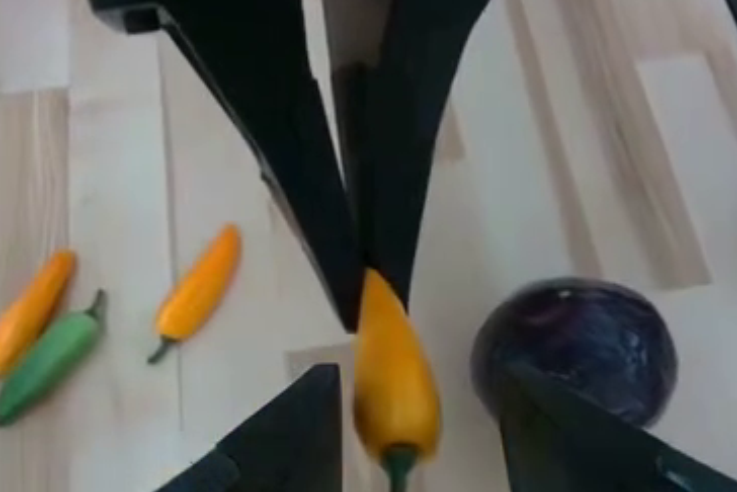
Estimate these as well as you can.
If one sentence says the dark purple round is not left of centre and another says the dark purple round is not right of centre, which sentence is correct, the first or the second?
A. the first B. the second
A
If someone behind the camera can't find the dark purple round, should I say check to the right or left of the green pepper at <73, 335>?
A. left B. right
B
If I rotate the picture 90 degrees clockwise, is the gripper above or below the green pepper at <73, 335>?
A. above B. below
B
